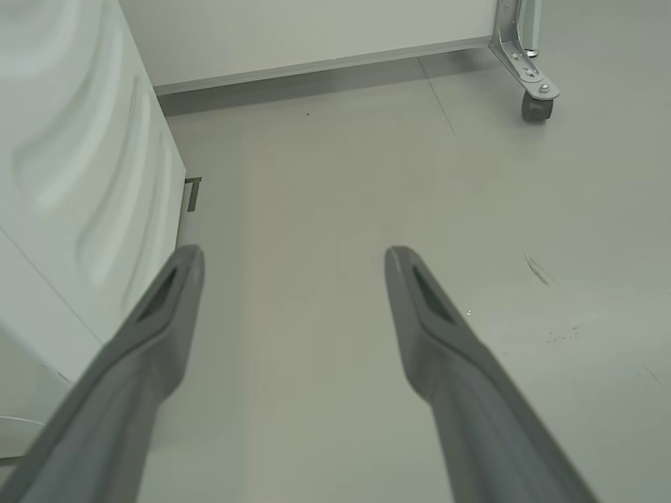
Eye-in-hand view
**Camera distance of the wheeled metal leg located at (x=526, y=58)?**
roughly 85.5 cm

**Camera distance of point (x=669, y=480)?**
roughly 45.3 cm

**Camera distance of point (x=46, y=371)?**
roughly 31.9 cm

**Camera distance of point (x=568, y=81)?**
roughly 90.3 cm

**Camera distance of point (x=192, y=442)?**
roughly 48.5 cm

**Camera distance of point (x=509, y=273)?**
roughly 62.1 cm

